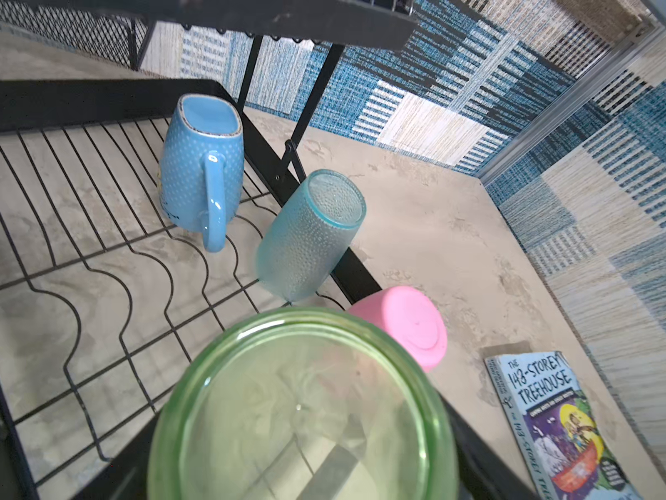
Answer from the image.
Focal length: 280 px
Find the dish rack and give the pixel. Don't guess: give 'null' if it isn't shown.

(53, 104)

